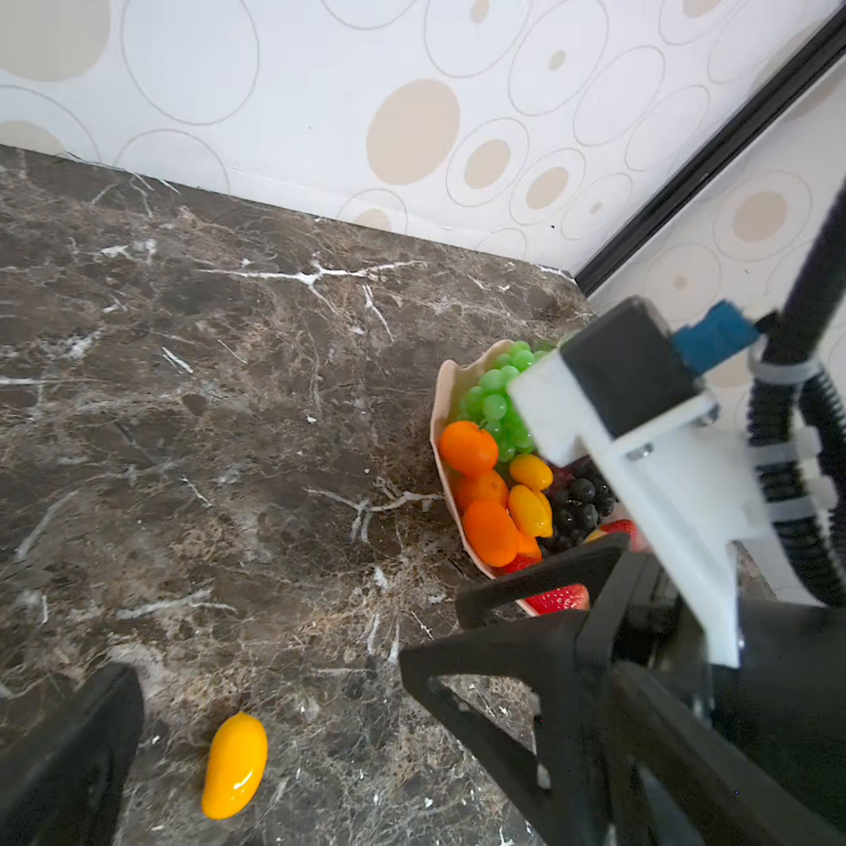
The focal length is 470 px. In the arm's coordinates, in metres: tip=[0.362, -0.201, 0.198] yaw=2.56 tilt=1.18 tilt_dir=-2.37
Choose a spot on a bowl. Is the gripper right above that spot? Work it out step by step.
Bowl: pixel (445, 388)
Going straight down, the gripper lands at: (187, 769)
Gap right in the picture: about 0.131 m
Gap up in the picture: about 0.225 m
Picture right, in the arm's axes = (cos(yaw), sin(yaw)) = (cos(2.56), sin(2.56)) = (-0.836, 0.549)
Picture up, in the arm's axes = (-sin(yaw), cos(yaw)) = (-0.549, -0.836)
Move = gap right * picture right + gap up * picture up = 0.131 * (-0.836, 0.549) + 0.225 * (-0.549, -0.836) = (-0.233, -0.116) m
New position = tip + move = (0.362, -0.201) + (-0.233, -0.116) = (0.129, -0.317) m
Length of the move = sqrt((-0.233)^2 + (-0.116)^2) = 0.260 m
Lined up (within 0.02 m)? 0.260 >= 0.02, so no
